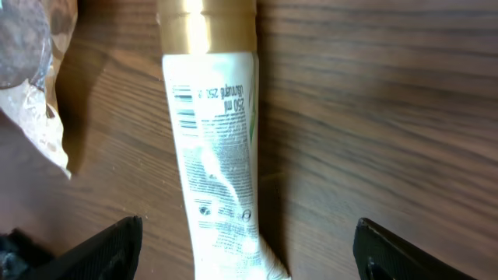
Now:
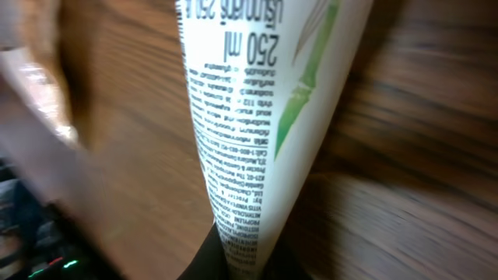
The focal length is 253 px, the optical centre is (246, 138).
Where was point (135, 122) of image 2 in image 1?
[131, 144]
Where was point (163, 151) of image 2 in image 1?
[155, 165]
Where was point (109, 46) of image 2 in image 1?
[110, 86]
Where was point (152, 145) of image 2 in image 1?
[146, 161]
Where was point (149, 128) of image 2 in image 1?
[143, 148]
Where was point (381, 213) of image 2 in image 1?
[308, 188]
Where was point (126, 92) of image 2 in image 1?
[123, 121]
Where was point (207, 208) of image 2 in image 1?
hidden
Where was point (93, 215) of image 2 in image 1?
[71, 234]
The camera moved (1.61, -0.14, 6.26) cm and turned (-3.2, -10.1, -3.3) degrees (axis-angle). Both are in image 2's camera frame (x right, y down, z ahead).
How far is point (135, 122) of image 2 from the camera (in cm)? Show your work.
In image 1: (131, 144)
Lens distortion: small
Corrected for the turn = (131, 144) rotated by (3.2, 10.1, 3.3) degrees = (181, 125)
Disparity in x = 181 - 135 = 46 px
Pixels from centre = 181 - 246 = -65 px
Depth = (focal length × move right - pixels from centre × move ahead) / disparity = (253 × 1.61 - (-65) × 6.26) / 46 = (407.33 - (-406.9)) / 46 = 814.23 / 46 = 17.7 cm
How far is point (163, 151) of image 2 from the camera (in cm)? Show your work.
In image 1: (155, 165)
Lens distortion: small
Corrected for the turn = (155, 165) rotated by (3.2, 10.1, 3.3) degrees = (202, 146)
Disparity in x = 202 - 163 = 39 px
Pixels from centre = 202 - 246 = -44 px
Depth = (focal length × move right - pixels from centre × move ahead) / disparity = (253 × 1.61 - (-44) × 6.26) / 39 = (407.33 - (-275.44)) / 39 = 682.77 / 39 = 17.5 cm
